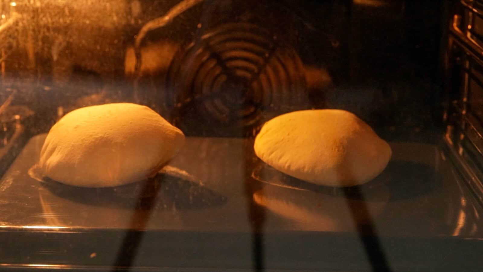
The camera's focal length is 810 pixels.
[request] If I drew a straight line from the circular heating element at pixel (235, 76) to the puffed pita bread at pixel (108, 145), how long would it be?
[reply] 20.9 centimeters.
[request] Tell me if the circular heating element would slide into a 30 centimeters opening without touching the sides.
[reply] Yes.
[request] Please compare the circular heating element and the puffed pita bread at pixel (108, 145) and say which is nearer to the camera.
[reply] The puffed pita bread.
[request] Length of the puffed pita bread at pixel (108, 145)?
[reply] 15.7 centimeters.
